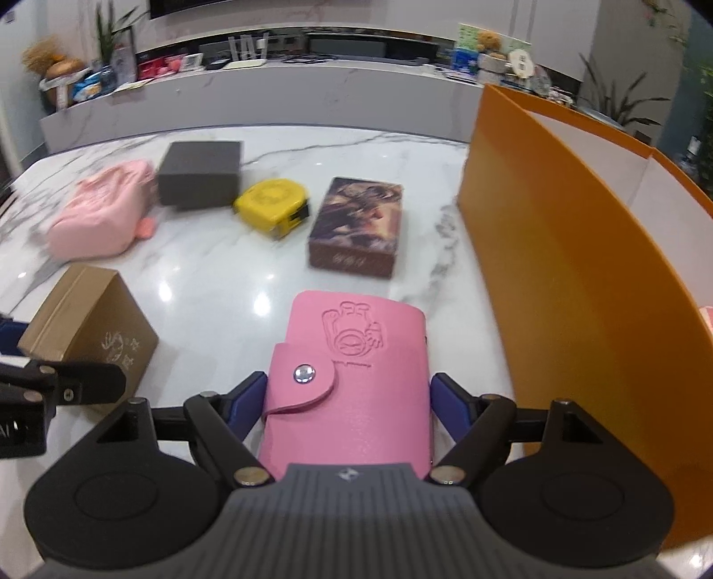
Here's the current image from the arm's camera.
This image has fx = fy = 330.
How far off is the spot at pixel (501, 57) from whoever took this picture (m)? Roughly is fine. 1.15 m
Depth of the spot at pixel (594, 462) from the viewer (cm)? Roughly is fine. 5 cm
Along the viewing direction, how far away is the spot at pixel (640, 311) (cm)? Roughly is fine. 8 cm
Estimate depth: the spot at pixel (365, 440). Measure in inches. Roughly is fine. 4 in
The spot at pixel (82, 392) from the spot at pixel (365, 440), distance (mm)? 119 mm
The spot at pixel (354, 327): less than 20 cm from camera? yes
